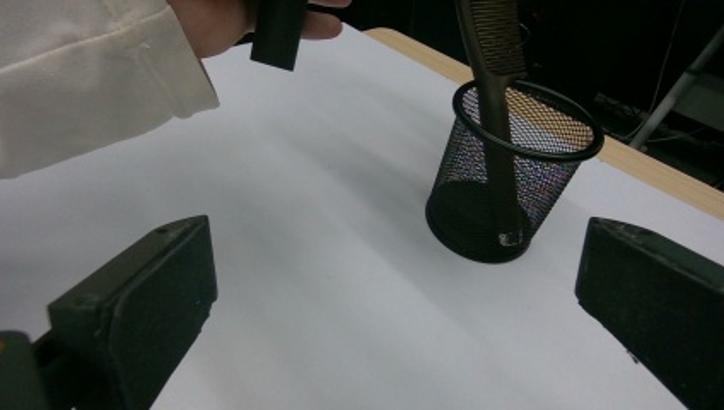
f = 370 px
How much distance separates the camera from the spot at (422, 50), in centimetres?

54.8 centimetres.

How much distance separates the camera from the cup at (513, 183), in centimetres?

21.3 centimetres.

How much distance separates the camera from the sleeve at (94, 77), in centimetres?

16.9 centimetres.

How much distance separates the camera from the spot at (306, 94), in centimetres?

40.0 centimetres.

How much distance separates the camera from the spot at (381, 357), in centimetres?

20.8 centimetres.

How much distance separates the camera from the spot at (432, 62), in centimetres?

52.8 centimetres.

